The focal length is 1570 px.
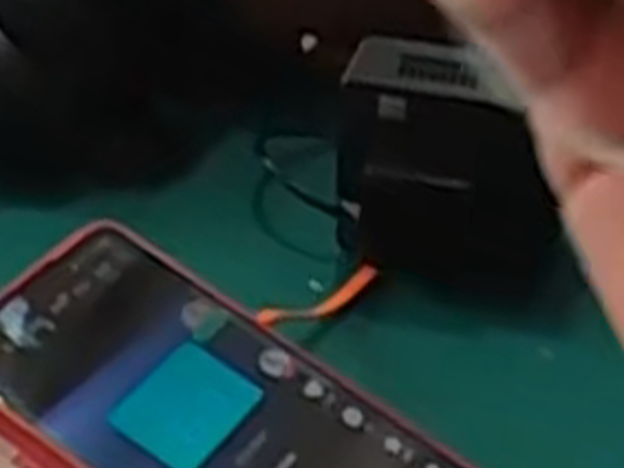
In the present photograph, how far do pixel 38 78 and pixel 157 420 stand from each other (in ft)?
0.64

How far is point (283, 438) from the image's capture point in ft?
1.48

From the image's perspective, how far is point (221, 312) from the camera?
18.53 inches

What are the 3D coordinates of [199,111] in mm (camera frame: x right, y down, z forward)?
(-45, -49, 630)

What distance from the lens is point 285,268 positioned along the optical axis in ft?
1.88

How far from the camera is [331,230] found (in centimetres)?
56.7

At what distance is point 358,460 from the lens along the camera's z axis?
0.45 metres

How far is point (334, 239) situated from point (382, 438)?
0.408 feet

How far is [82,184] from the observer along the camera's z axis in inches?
23.39

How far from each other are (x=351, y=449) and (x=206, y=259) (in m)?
0.15

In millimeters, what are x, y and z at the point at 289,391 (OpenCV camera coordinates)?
(-6, 45, 460)

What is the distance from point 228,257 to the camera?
58.5 centimetres

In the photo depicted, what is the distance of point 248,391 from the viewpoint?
456 mm

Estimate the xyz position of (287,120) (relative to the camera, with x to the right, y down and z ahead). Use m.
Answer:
(-0.010, -0.047, 0.647)

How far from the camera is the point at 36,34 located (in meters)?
0.59

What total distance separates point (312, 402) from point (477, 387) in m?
0.09

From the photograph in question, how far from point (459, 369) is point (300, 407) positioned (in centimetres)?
9.0

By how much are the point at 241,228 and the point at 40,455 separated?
0.18 meters
